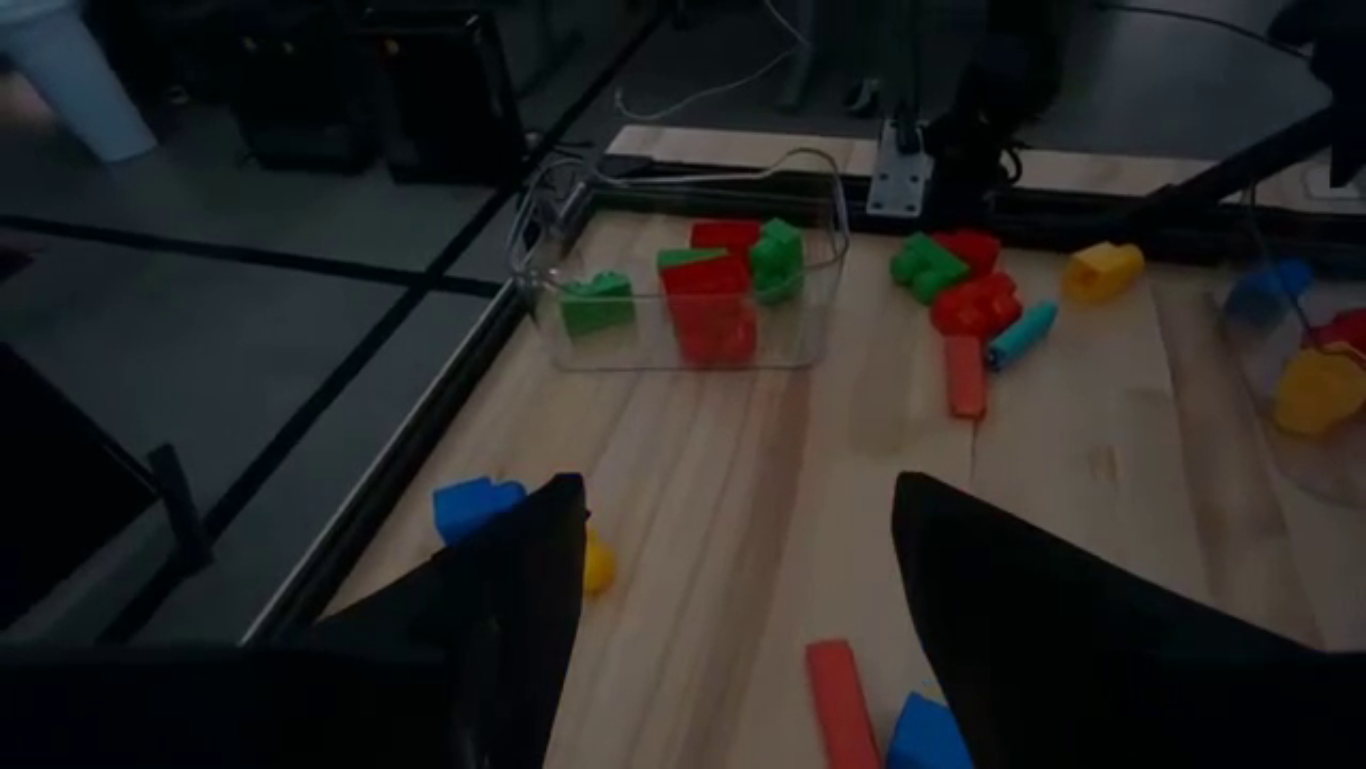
A speaker who always confuses left and right asks for 'the right one' of the red block near [974, 310] and the small blue block near [466, 503] in this picture. Which do they actually want, the red block near [974, 310] or the small blue block near [466, 503]?
(A) the small blue block (B) the red block
Answer: A
If the red stub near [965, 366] tows the small blue block near [466, 503] behind it, which way is the pair heading in the image, right or left?
(A) left (B) right
Answer: B
Using screen coordinates where y increases downward, is the dy needed to move a cursor from the red stub to the small blue block near [466, 503] negative or positive?
(A) positive (B) negative
Answer: A
